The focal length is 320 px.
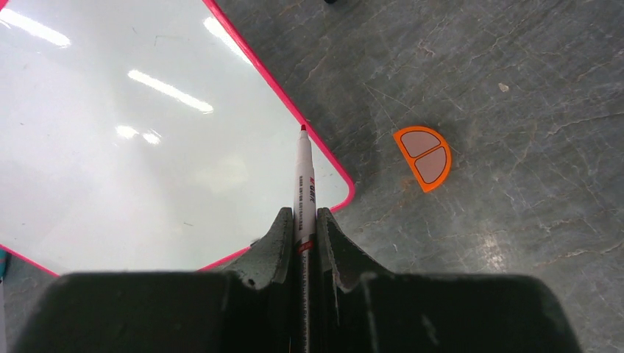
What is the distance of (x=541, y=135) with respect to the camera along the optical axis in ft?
0.92

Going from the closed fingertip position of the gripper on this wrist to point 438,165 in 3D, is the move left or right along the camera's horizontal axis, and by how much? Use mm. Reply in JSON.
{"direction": "right", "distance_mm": 116}

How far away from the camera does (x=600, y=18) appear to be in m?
0.27

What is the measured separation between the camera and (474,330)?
0.03 metres

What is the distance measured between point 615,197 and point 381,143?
0.20 m

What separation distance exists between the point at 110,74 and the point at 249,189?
0.15 meters

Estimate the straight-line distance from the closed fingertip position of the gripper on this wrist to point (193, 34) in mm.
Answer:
166

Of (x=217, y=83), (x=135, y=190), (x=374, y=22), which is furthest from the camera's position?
(x=374, y=22)

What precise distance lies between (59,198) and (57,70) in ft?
0.44

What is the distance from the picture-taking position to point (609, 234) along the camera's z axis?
257 mm

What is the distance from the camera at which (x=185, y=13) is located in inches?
8.67

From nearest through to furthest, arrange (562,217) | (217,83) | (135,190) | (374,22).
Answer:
(217,83) < (562,217) < (135,190) < (374,22)

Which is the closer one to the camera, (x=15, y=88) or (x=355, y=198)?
(x=15, y=88)

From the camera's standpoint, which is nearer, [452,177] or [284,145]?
[284,145]

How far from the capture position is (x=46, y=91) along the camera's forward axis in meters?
0.25

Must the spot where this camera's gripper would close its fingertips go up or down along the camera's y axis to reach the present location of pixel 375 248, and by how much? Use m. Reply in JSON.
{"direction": "down", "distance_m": 0.058}

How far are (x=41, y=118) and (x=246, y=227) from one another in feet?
0.68

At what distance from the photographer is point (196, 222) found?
346mm

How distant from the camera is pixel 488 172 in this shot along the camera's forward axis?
296 mm

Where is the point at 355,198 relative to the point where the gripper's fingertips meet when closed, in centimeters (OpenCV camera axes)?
(5.0, 0.6, 19.8)

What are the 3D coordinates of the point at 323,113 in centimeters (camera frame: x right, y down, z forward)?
(1.5, -7.5, 37.2)

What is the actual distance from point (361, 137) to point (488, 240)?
16.0cm

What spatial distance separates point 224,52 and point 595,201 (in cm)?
32.3

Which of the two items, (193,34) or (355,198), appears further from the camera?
(355,198)

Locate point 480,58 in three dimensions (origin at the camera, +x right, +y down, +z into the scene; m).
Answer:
(0.164, -0.116, 0.305)

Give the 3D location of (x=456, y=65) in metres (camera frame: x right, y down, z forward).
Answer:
(0.145, -0.111, 0.314)

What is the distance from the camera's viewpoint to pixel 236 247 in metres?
0.37
